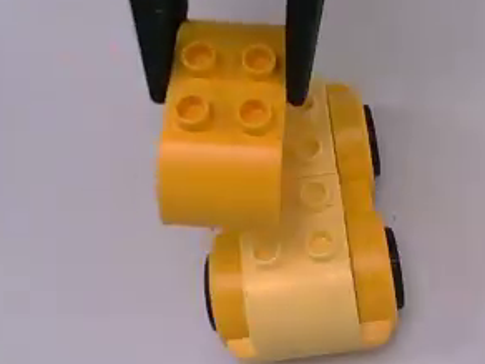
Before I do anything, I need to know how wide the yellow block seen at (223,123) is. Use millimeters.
Roughly 31 mm.

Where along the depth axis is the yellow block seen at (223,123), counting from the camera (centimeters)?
About 16.7 cm.

